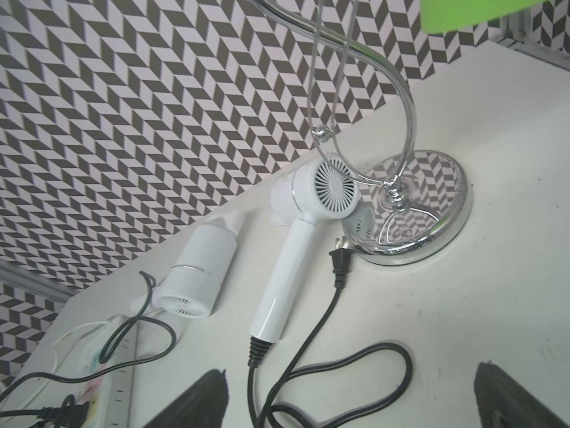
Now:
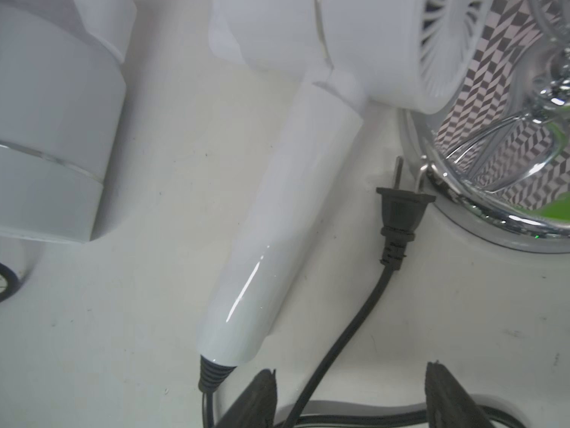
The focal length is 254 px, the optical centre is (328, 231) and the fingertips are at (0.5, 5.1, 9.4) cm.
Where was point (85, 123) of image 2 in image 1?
[220, 259]
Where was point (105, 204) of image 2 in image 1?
[220, 295]
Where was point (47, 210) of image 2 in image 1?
[200, 291]
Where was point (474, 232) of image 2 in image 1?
[379, 263]
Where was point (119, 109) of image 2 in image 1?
[232, 254]
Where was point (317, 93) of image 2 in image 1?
[298, 222]
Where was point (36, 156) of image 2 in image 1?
[202, 271]
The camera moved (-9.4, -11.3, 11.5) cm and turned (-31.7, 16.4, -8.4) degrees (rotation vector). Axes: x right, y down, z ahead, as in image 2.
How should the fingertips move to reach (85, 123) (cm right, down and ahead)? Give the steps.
Same point in image 1: (220, 259)
Lens distortion: small, but non-square pixels can throw off triangulation
Estimated depth ~ 14.6 cm
Right of the camera ~ -14.0 cm
Down from the camera ~ -5.8 cm
Offset = (right, down, depth) - fingertips = (-14.0, -5.8, 14.6) - (0.5, 5.1, 9.4) = (-14.5, -10.9, 5.2) cm
Is that point where the fingertips would close? no
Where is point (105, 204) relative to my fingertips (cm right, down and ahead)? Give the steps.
Same point in image 1: (220, 295)
Lens distortion: small, but non-square pixels can throw off triangulation
Estimated depth ~ 17.6 cm
Right of the camera ~ -15.6 cm
Down from the camera ~ -1.8 cm
Offset = (right, down, depth) - fingertips = (-15.6, -1.8, 17.6) - (0.5, 5.1, 9.4) = (-16.1, -6.9, 8.2) cm
Is that point where the fingertips would close? no
